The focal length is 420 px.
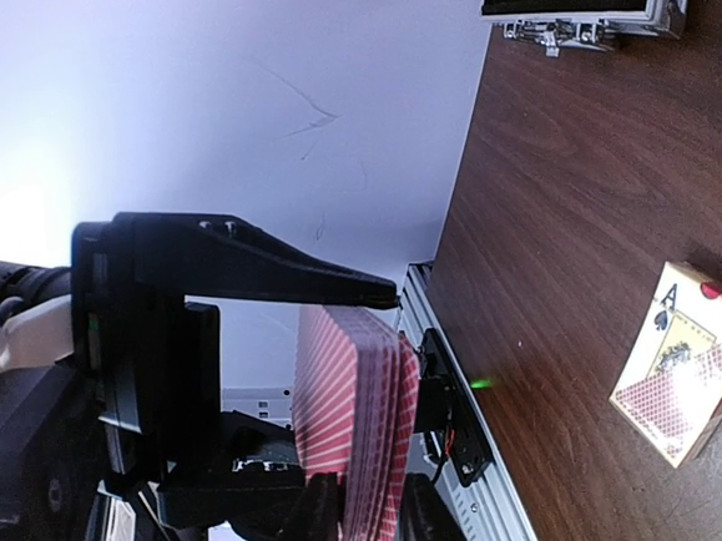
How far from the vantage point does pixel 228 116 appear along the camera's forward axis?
453mm

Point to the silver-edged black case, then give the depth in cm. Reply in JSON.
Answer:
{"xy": [582, 3], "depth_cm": 19.6}

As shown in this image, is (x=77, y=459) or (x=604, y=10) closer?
(x=77, y=459)

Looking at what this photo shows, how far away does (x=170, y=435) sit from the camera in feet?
0.464

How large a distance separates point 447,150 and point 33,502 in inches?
20.95

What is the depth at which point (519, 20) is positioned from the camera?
27.1 cm

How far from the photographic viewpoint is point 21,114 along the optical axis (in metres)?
0.388

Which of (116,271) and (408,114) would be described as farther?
(408,114)

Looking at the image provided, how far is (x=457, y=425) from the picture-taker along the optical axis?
0.442 m

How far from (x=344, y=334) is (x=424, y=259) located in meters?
0.533

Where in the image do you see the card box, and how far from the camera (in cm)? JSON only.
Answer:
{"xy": [682, 364], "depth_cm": 16.7}

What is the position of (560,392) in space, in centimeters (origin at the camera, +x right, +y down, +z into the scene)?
(15.3, 9.4, 29.2)

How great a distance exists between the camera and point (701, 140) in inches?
6.70

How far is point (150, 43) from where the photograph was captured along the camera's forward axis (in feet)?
1.255

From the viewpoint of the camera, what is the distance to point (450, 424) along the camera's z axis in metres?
0.449

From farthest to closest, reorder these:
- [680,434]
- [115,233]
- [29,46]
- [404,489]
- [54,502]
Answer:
[29,46], [680,434], [115,233], [404,489], [54,502]

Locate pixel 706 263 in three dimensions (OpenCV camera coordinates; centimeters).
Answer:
(18.3, -0.3, 17.3)

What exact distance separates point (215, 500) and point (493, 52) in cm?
43.7

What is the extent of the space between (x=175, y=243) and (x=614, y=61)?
0.936ft
